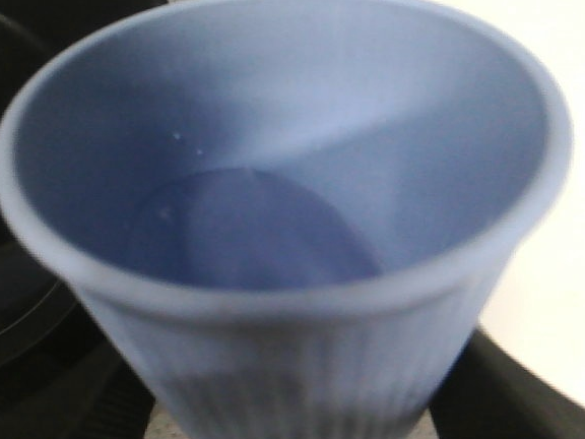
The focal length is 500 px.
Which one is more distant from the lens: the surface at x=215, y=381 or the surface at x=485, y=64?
The surface at x=485, y=64 is further.

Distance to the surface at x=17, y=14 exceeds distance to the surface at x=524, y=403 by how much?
7.8 inches.

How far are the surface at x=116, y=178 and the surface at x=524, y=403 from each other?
~3.4 inches

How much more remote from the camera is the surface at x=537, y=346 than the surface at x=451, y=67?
Approximately 12.4 inches.

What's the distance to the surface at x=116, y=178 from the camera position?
4.2 inches from the camera.

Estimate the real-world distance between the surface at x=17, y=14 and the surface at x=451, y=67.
Somewhere around 10.6 inches.

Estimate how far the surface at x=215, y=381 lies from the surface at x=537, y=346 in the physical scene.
About 16.4 inches apart.

